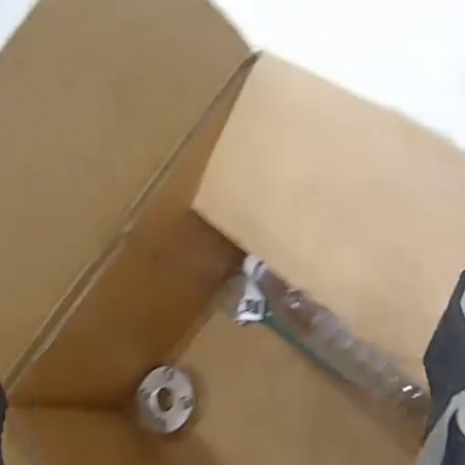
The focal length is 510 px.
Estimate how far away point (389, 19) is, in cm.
48.5
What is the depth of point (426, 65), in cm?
45.6
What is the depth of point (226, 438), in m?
0.438
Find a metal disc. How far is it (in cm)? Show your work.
Location: (164, 397)
Edge pixels: (165, 366), (165, 434)
Size in the image = 434 − 366 = 68 px
Real size ≈ 6.0 cm
Depth = focal length × real size ÷ size in the image = 510 × 6.0 ÷ 68 = 45.0 cm
